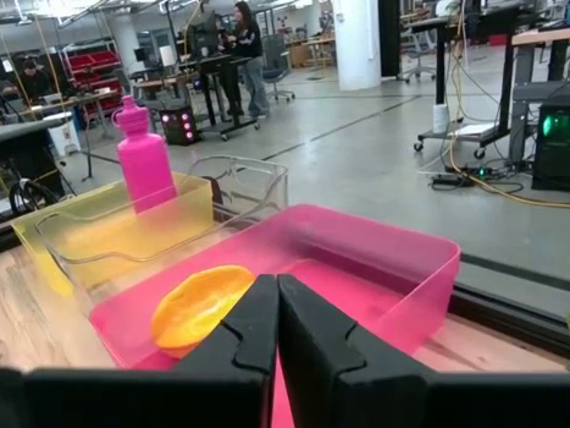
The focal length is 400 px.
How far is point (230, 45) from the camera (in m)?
4.61
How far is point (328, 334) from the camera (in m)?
0.07
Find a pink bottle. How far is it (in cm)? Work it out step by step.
Position in the image: (142, 148)
Endpoints: (118, 158), (165, 144)
Size in the image = √((165 − 118)² + (158 − 144)²) = 49 px
Actual size ≈ 7.3 cm
Distance = focal length × actual size ÷ size in the image = 400 × 7.3 ÷ 49 = 59.6 cm
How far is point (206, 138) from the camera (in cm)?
532.7
